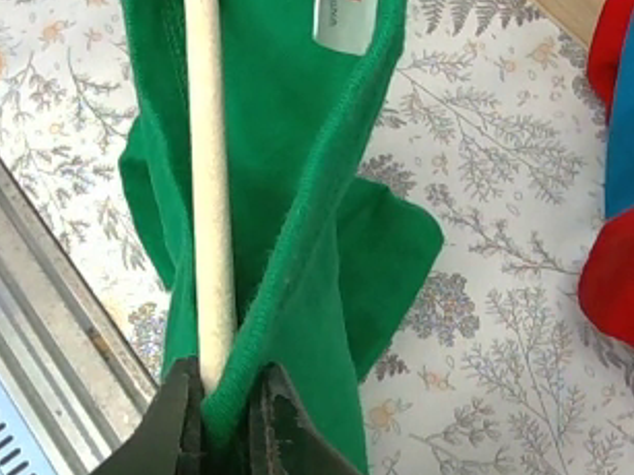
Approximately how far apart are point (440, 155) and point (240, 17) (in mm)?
457

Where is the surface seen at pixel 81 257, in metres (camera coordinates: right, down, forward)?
(-0.179, 0.015, 0.601)

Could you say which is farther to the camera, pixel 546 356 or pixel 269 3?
pixel 546 356

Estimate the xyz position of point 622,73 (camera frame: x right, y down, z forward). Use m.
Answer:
(0.209, -0.113, 0.584)

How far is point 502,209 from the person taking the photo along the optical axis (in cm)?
59.9

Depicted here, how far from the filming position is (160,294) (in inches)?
23.11

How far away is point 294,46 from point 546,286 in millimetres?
444

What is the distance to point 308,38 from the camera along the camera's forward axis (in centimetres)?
16.9

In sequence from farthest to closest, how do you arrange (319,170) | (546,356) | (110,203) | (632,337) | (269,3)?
1. (110,203)
2. (546,356)
3. (632,337)
4. (269,3)
5. (319,170)

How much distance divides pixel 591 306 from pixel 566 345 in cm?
8.7

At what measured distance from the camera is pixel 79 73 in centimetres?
66.0

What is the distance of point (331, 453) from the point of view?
94 mm

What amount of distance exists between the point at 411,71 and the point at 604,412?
286 millimetres

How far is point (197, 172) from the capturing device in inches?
5.66

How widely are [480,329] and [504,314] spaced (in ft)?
0.066

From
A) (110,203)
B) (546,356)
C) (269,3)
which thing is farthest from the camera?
(110,203)

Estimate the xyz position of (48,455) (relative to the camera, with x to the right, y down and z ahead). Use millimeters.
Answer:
(-189, 153, 549)

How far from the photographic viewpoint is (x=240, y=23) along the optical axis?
0.569 feet

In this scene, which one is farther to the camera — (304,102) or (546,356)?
(546,356)

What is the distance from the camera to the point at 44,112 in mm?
648

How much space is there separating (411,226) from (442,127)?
9.7 cm

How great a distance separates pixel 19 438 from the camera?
55.3 centimetres

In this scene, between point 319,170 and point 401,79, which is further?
point 401,79
